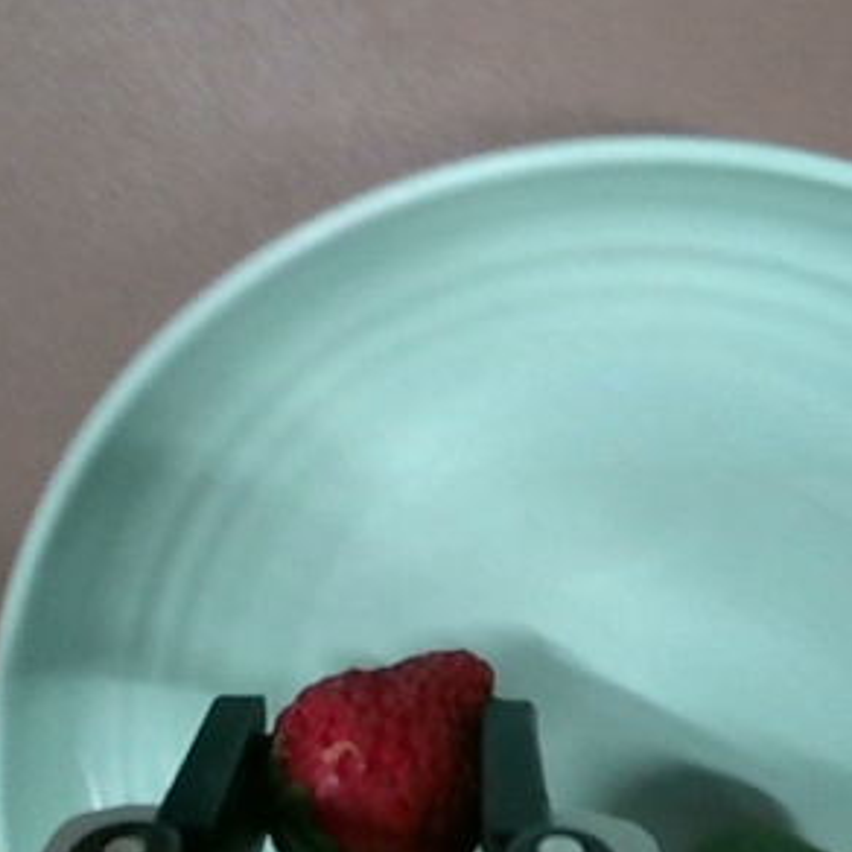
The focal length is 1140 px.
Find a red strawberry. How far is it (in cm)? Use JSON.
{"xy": [377, 818], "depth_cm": 13.5}
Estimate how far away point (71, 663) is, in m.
0.177
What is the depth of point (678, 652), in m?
0.177
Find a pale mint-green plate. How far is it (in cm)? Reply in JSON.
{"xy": [830, 500], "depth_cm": 17.1}
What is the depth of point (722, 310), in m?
0.168
